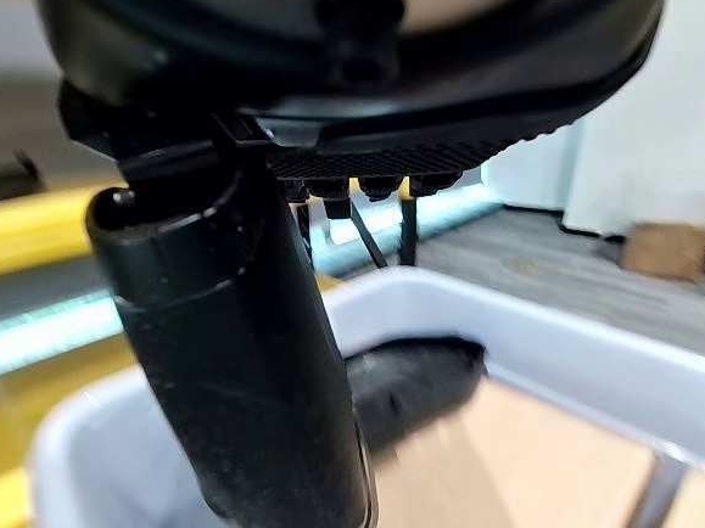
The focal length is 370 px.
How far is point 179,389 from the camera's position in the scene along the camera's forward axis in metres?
0.067

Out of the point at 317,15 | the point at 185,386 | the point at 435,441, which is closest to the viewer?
the point at 317,15

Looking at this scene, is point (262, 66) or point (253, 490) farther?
point (253, 490)

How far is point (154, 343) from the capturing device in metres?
0.063

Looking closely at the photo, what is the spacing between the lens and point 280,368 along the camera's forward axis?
70mm

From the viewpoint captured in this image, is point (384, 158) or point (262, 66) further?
point (384, 158)

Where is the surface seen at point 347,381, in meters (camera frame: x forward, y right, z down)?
(0.091, -0.001, 0.029)

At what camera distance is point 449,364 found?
34.8cm

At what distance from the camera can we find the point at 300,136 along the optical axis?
0.198 ft

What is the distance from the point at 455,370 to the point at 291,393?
0.980ft

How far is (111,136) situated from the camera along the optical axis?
0.056m

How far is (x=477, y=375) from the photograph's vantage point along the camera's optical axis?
0.347 meters

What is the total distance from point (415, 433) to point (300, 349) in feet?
0.881

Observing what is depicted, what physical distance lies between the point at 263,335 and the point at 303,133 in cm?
3.6

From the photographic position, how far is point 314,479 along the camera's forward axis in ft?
0.269

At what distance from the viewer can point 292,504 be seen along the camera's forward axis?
82 mm

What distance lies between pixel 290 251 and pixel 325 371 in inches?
1.12

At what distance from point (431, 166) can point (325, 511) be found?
8.3 centimetres

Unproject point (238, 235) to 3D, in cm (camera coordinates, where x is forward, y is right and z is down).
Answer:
(6.0, -1.9, -0.5)

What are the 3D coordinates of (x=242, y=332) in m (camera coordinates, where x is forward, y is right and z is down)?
(0.064, -0.019, 0.012)

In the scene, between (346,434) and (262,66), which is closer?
(262,66)

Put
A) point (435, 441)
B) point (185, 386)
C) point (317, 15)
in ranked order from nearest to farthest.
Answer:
1. point (317, 15)
2. point (185, 386)
3. point (435, 441)
